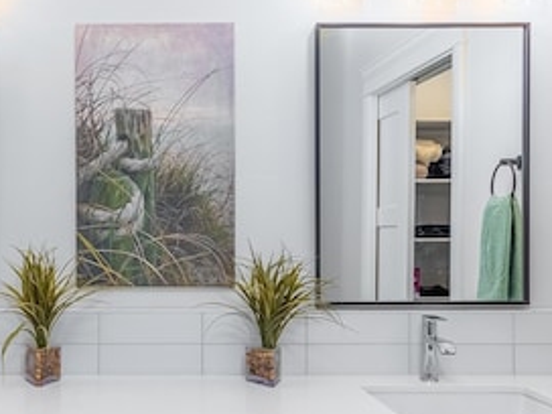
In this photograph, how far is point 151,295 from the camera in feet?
6.58

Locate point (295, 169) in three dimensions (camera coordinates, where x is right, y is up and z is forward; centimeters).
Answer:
(5, 10, 210)

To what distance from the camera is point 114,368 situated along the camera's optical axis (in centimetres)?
197

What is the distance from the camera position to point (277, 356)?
1948mm

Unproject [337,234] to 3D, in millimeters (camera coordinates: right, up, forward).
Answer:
(165, -80, 2084)

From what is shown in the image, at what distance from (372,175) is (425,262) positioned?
11.2 inches

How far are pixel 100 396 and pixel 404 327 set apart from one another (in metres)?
0.89

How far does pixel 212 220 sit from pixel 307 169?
1.00 feet

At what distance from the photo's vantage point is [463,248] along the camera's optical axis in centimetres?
214

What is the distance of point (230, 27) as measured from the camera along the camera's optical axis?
210 centimetres

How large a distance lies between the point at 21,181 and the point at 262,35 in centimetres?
79

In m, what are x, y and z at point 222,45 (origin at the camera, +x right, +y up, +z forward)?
(-0.16, 0.44, 2.09)

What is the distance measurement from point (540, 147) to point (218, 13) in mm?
982

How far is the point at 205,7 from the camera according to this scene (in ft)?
6.88

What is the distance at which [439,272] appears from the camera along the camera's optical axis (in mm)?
2119

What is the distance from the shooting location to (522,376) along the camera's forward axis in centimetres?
216

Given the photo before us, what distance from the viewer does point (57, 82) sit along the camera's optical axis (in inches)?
79.2

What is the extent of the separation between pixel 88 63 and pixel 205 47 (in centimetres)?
33
